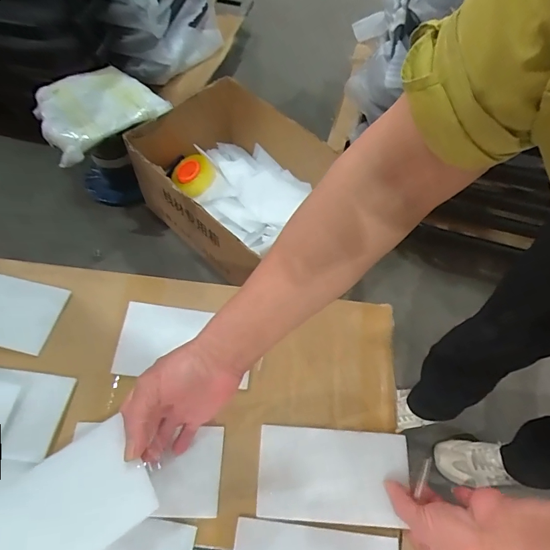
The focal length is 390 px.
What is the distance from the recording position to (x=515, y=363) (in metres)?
0.593

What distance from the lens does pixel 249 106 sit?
1227 mm

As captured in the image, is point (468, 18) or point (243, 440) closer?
point (468, 18)

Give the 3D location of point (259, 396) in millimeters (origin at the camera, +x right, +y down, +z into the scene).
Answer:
(-17, 128, 408)

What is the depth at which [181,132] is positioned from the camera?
1.162 m

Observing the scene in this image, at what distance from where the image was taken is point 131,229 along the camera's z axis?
1.162 m

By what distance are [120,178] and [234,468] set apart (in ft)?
3.371

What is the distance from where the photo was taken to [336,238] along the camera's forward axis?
0.277 metres

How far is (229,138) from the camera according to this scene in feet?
4.258

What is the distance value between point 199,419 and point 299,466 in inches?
4.37

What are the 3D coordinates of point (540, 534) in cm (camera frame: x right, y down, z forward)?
(17.3, 17.0, 25.4)

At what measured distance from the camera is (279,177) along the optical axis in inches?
45.15

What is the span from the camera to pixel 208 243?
0.986 metres

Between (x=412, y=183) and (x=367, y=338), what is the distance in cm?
22.0

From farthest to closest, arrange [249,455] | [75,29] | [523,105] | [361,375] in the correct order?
[75,29] → [361,375] → [249,455] → [523,105]

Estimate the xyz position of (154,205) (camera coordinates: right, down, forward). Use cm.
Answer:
(-35.4, -20.5, 113.8)

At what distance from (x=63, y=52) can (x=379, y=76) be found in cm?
87.7

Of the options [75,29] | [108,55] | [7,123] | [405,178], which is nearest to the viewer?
[405,178]

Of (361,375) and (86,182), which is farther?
(86,182)

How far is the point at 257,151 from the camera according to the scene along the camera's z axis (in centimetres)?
125.5

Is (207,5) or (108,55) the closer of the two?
(108,55)

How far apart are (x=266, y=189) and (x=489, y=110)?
93.1 cm

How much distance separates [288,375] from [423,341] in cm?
77.2
